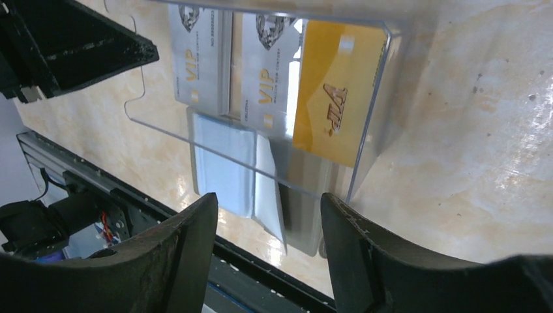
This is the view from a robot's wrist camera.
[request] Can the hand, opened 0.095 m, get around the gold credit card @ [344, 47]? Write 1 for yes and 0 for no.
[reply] 1
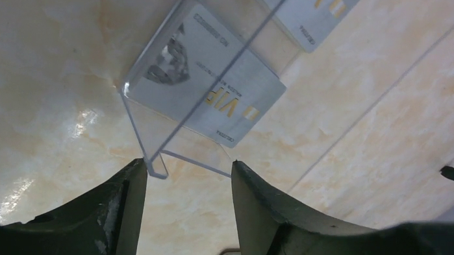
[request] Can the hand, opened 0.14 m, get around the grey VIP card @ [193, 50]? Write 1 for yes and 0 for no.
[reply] 1
